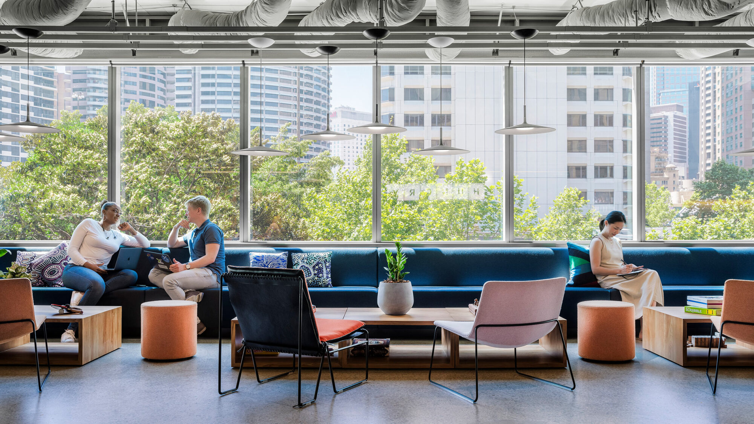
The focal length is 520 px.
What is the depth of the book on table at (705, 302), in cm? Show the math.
Edge pixels: (687, 301), (723, 301)
Actual span ≈ 29.6 cm
Apparent span = 723 − 687 = 36 px
Distance = focal length × actual span ÷ apparent span = 520 × 29.6 ÷ 36 = 427.6 cm
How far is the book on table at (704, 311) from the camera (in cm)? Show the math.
Edge pixels: (684, 309), (721, 312)
Actual span ≈ 29.8 cm
Apparent span = √((721 − 684)² + (312 − 309)²) = 37 px
Distance = focal length × actual span ÷ apparent span = 520 × 29.8 ÷ 37 = 418.8 cm
